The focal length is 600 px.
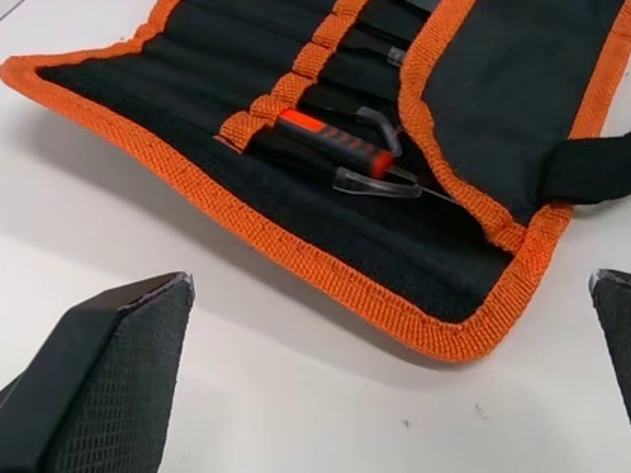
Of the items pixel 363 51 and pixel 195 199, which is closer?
pixel 195 199

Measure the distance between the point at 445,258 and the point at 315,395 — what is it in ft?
0.16

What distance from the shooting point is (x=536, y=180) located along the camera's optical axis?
0.547 ft

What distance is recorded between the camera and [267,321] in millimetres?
154

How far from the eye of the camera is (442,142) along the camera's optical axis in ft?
0.56

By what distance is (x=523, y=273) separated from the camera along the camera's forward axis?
0.15 meters

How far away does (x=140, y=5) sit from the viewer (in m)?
0.23

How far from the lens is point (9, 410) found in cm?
6.2

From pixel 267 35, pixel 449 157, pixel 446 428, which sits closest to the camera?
pixel 446 428

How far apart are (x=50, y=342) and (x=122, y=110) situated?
125 millimetres

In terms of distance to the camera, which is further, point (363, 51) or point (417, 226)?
point (363, 51)

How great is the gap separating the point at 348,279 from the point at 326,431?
0.04m

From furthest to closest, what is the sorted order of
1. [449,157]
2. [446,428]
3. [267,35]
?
[267,35] → [449,157] → [446,428]

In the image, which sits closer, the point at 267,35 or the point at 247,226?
the point at 247,226

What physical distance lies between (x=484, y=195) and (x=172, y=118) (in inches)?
3.75

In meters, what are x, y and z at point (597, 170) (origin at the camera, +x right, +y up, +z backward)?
(0.079, 0.018, -0.162)

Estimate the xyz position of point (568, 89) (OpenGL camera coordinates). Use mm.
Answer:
(82, 47, -186)

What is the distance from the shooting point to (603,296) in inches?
3.77

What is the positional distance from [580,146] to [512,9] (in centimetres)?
6.5

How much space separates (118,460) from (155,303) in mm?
22

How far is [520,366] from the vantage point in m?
0.14

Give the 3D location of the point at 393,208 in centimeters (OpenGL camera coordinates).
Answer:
(2.2, 0.8, -16.5)

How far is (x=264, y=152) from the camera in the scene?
0.576 ft
